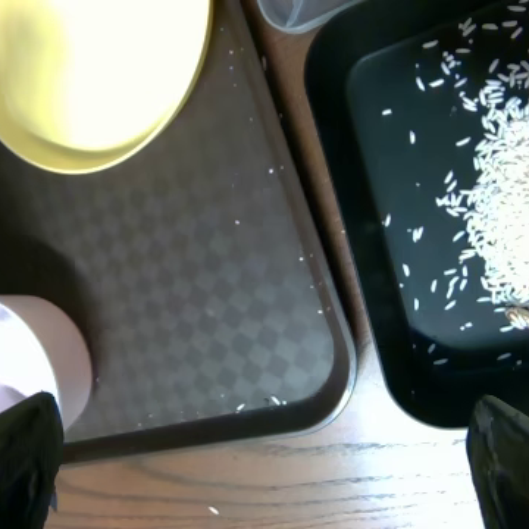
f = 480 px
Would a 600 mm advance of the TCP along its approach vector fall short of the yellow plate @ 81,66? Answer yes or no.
no
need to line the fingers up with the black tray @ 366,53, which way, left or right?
Right, I think.
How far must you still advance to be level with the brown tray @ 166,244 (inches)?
Roughly 7.9 in.
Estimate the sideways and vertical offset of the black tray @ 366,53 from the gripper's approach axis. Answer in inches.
To line the gripper up with the black tray @ 366,53 in its own frame, it should move 2.0 in to the right and 2.7 in up.
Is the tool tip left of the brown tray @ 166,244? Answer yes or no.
no
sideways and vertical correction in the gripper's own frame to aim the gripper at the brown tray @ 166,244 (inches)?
The sideways and vertical offset from the gripper's axis to the brown tray @ 166,244 is 2.3 in to the left and 1.6 in down.
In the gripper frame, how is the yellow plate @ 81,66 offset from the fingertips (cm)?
In the end effector's own frame, reaching the yellow plate @ 81,66 takes a move of 11.2 cm to the left, 5.9 cm up and 24.6 cm forward.
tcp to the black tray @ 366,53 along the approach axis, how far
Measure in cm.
18.1 cm in the pointing direction.
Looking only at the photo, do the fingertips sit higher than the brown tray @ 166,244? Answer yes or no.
No.
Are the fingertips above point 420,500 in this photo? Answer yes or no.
Yes.
